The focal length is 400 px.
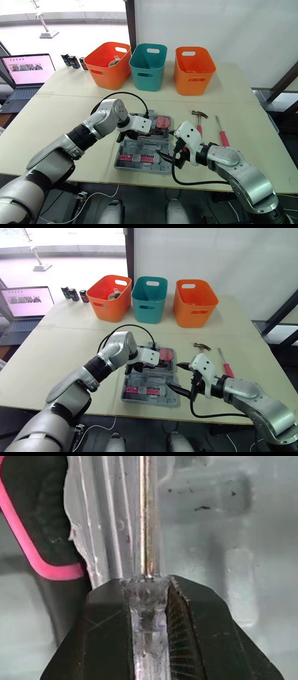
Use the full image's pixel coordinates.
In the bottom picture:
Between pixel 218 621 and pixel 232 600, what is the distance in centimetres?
5.1

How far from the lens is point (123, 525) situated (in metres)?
0.108

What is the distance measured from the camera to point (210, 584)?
0.403 ft

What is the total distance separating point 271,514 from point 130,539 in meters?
0.043

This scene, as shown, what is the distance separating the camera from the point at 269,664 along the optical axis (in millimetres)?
69

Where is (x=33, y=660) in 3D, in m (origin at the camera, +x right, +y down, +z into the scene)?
(-0.038, 0.030, 0.127)

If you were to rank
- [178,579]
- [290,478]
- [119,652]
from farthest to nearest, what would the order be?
[290,478] > [178,579] > [119,652]

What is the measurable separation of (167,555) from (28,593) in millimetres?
44

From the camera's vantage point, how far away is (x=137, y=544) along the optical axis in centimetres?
10.4

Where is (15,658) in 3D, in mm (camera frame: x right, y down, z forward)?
(-44, 30, 127)

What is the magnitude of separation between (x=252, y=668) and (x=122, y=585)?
0.126 feet

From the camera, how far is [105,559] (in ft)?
0.364

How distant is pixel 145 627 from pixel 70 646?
3.2cm

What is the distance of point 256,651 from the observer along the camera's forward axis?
0.071 meters

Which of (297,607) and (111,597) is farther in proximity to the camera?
(297,607)

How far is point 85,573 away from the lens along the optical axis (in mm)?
115

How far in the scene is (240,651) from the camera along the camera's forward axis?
70mm

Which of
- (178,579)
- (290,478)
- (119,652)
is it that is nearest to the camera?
(119,652)

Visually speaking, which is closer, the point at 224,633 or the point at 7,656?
the point at 224,633

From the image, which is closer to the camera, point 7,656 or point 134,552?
point 134,552

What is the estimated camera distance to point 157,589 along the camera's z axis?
99 millimetres

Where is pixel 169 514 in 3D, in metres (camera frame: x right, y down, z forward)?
(0.006, -0.016, 0.116)

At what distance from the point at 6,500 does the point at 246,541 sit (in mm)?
70
